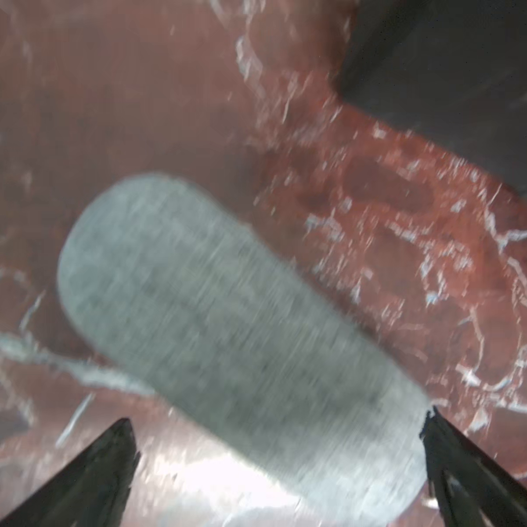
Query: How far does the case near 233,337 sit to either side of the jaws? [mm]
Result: It's 20 mm to the left.
